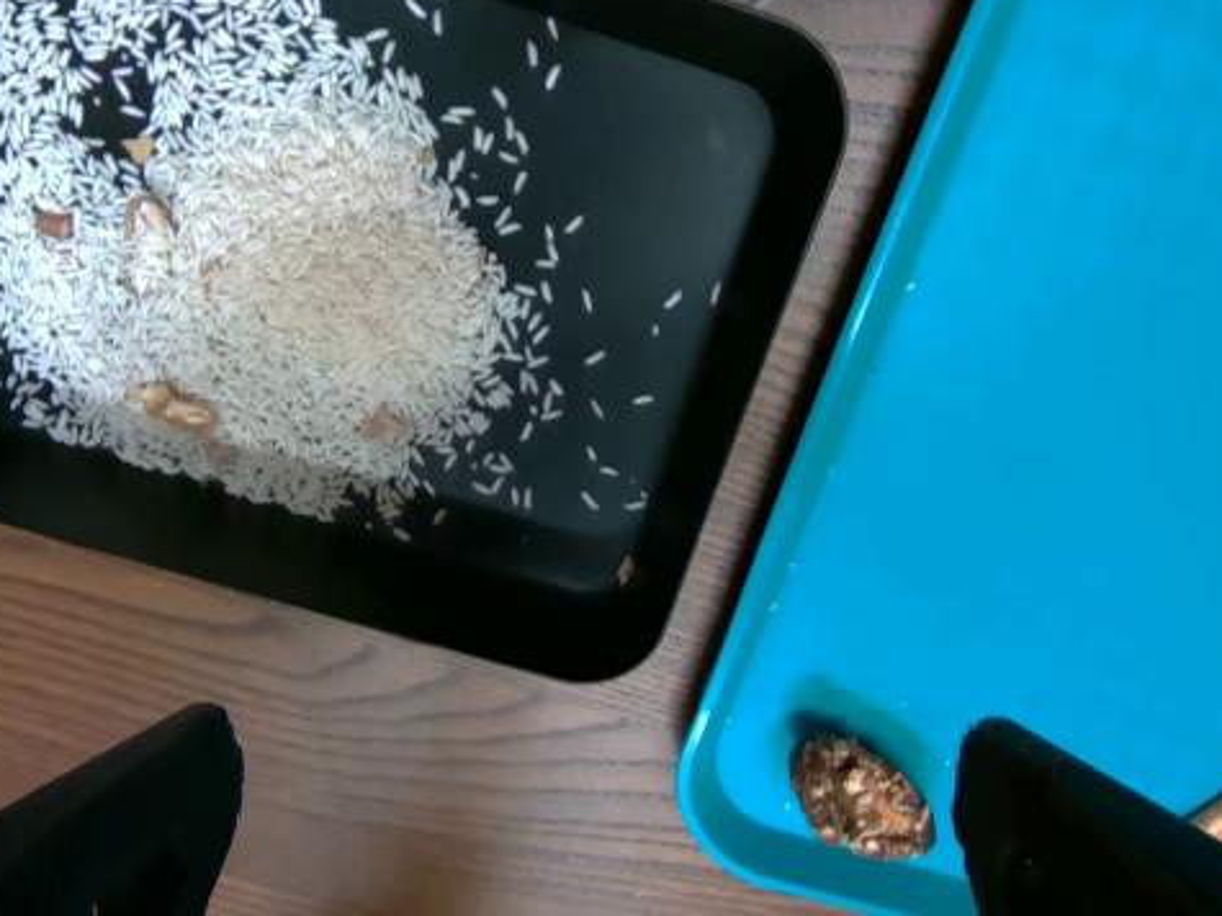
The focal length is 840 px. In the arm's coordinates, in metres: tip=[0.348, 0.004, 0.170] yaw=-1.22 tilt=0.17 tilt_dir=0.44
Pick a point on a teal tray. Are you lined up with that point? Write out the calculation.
Teal tray: pixel (1094, 544)
Spot straight below the gripper: (608, 405)
Gap right in the picture ≈ 0.160 m
Gap up in the picture ≈ -0.045 m
Picture right, in the arm's axes = (cos(yaw), sin(yaw)) = (cos(-1.22), sin(-1.22)) = (0.344, -0.939)
Picture up, in the arm's axes = (-sin(yaw), cos(yaw)) = (0.939, 0.344)
Move = gap right × picture right + gap up × picture up = 0.160 × (0.344, -0.939) + (-0.045) × (0.939, 0.344) = (0.013, -0.166) m
New position = tip + move = (0.348, 0.004) + (0.013, -0.166) = (0.361, -0.162) m
Length of the move = √(0.013² + (-0.166)²) = 0.167 m
Lined up (within 0.02 m)? 0.167 ≥ 0.02, so no
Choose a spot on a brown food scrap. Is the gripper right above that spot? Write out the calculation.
Brown food scrap: pixel (865, 804)
Spot straight below the gripper: (608, 405)
Gap right in the picture ≈ 0.086 m
Gap up in the picture ≈ -0.128 m
Picture right, in the arm's axes = (cos(yaw), sin(yaw)) = (cos(-1.22), sin(-1.22)) = (0.344, -0.939)
Picture up, in the arm's axes = (-sin(yaw), cos(yaw)) = (0.939, 0.344)
Move = gap right × picture right + gap up × picture up = 0.086 × (0.344, -0.939) + (-0.128) × (0.939, 0.344) = (-0.091, -0.125) m
New position = tip + move = (0.348, 0.004) + (-0.091, -0.125) = (0.257, -0.121) m
Length of the move = √((-0.091)² + (-0.125)²) = 0.155 m
Lined up (within 0.02 m)? 0.155 ≥ 0.02, so no
